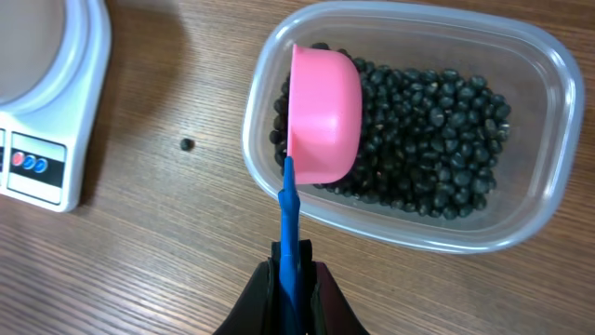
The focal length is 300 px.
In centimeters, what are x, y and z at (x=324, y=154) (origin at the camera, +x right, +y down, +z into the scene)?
(1.4, -0.6, 14.0)

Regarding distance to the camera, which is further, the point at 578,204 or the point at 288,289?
the point at 578,204

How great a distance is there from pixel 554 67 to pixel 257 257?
0.22m

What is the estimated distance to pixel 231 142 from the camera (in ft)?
0.82

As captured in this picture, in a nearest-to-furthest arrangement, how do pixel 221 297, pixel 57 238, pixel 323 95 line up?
pixel 323 95 < pixel 221 297 < pixel 57 238

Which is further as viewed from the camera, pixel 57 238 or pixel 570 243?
pixel 57 238

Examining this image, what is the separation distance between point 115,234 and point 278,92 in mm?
209

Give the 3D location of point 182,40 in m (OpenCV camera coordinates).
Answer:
(-0.099, -0.112, 0.267)

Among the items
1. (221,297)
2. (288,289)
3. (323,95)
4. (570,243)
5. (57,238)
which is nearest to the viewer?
(288,289)

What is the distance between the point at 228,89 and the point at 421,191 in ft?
0.56

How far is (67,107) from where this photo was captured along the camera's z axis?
0.26 meters

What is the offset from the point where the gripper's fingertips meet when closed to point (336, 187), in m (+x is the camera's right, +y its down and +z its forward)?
(0.027, -0.022, 0.099)

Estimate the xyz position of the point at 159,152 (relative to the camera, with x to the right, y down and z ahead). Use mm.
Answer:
(-119, -13, 266)

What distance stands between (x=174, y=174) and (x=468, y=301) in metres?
0.25

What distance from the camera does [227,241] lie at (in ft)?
0.81

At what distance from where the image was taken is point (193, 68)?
0.26 metres

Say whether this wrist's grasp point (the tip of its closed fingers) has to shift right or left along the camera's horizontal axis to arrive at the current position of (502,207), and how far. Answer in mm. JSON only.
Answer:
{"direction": "right", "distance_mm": 112}

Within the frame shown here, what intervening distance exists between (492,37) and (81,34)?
0.981ft

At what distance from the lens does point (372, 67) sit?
0.651 ft

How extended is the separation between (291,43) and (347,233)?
0.14 meters

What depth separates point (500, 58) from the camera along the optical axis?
158 millimetres

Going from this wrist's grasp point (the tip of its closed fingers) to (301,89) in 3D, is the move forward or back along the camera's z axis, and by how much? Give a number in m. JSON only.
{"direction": "forward", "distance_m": 0.043}

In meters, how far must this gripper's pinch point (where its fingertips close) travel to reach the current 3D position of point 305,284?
0.01

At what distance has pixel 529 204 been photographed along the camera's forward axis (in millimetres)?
142

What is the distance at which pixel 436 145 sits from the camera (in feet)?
0.63

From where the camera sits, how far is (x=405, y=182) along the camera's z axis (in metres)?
0.18

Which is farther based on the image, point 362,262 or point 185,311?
point 185,311
